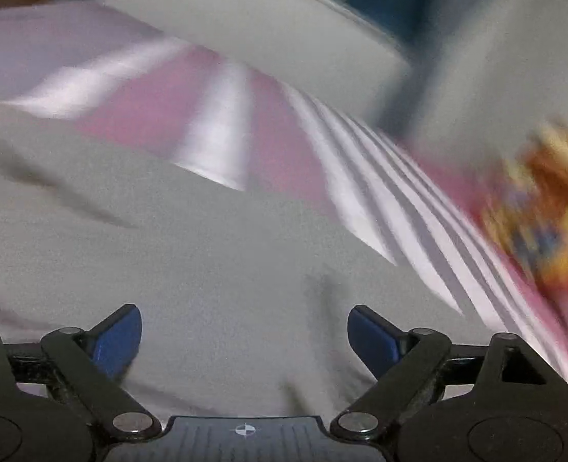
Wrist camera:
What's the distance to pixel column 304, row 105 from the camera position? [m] 1.021 m.
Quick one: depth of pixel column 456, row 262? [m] 0.566 m.
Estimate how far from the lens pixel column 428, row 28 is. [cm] 180.4 cm.
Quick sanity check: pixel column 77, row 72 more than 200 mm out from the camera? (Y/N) Y.
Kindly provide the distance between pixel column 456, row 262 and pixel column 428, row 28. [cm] 177.8 cm.
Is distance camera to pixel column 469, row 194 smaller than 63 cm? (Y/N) N.
